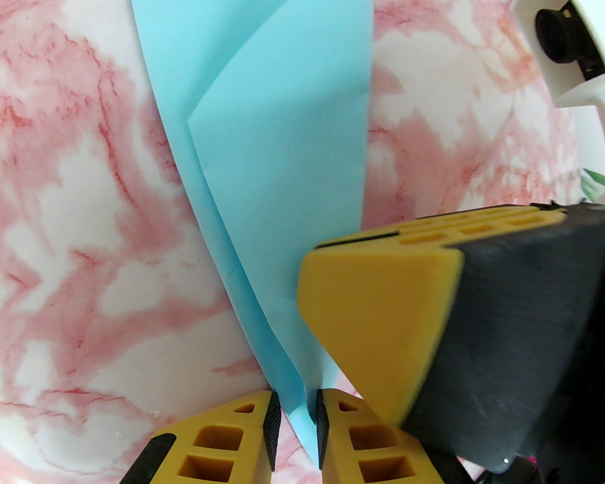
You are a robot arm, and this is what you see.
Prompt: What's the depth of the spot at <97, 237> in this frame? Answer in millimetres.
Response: About 63 millimeters from the camera.

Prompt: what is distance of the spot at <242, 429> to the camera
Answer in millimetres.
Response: I'd say 67 millimeters.

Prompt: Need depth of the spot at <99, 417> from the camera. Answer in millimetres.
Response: Its depth is about 66 millimeters.

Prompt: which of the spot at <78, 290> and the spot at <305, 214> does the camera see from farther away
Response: The more distant is the spot at <305, 214>.

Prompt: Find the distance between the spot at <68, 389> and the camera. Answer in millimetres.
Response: The camera is 61 millimeters from the spot at <68, 389>.

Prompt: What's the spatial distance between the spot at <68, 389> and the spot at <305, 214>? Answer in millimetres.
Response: roughly 82 millimeters

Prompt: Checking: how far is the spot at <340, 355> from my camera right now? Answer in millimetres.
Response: Looks like 64 millimeters.

